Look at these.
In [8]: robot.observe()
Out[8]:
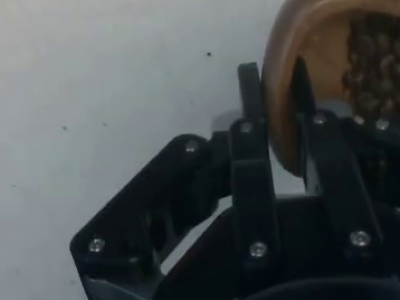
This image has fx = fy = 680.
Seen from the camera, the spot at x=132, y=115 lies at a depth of 44.9 cm.
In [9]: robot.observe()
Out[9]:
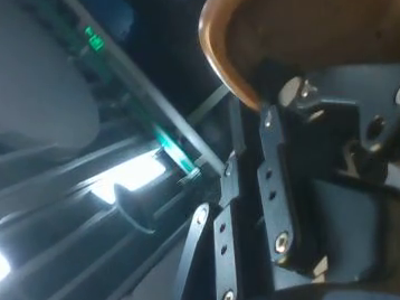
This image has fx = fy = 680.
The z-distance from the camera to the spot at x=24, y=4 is 425.4 cm.
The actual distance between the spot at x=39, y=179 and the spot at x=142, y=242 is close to 75.4 cm.
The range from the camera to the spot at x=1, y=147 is 320.3 cm.
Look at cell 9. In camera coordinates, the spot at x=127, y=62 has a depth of 423.5 cm.
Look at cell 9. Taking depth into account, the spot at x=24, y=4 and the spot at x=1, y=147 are 138.1 cm apart.
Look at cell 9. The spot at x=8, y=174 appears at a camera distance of 306.0 cm.
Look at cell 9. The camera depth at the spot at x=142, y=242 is 361.2 cm.
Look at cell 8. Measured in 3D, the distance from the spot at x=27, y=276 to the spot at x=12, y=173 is 9.0 cm.
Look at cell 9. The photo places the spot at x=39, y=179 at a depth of 310.5 cm.
